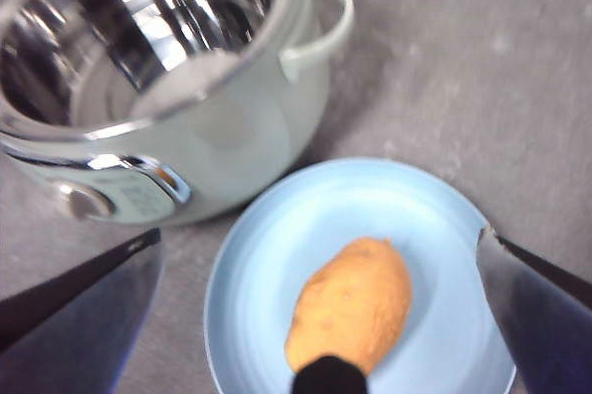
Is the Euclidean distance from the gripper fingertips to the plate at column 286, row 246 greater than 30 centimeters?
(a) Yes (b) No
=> (b) No
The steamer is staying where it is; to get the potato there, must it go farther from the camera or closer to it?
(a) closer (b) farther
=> (b) farther
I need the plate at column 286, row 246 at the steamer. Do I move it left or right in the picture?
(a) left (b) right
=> (a) left
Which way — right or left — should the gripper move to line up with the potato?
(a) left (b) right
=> (b) right
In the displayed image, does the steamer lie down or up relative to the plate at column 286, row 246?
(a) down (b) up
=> (b) up
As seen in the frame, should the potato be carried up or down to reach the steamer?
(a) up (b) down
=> (a) up
